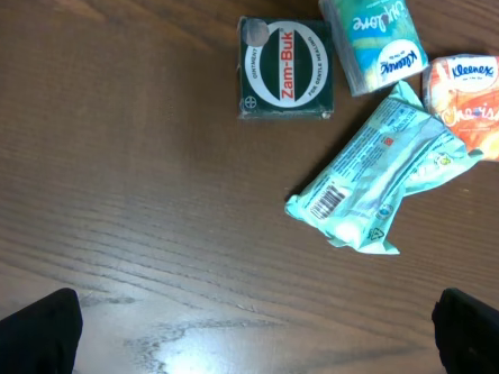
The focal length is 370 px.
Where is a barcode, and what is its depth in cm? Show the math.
Location: (334, 197)
Opposite edges: (316, 217), (337, 190)
Span in the image = sqrt((337 - 316)**2 + (217 - 190)**2) = 34 px
Actual span ~ 2.3 cm
Depth = focal length * actual span / span in the image = 370 * 2.3 / 34 = 25.0 cm
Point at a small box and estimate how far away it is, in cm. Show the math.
Location: (287, 45)
Opposite edges: (286, 19), (286, 118)
Span in the image = 118 - 19 = 99 px
Actual span ~ 6.4 cm
Depth = focal length * actual span / span in the image = 370 * 6.4 / 99 = 23.9 cm
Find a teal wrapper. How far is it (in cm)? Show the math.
Location: (404, 156)
Opposite edges: (329, 241), (441, 122)
Span in the image = sqrt((441 - 329)**2 + (241 - 122)**2) = 163 px
Actual span ~ 10.9 cm
Depth = focal length * actual span / span in the image = 370 * 10.9 / 163 = 24.7 cm
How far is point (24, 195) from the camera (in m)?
0.24
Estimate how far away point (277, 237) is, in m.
0.27
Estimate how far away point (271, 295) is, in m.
0.27
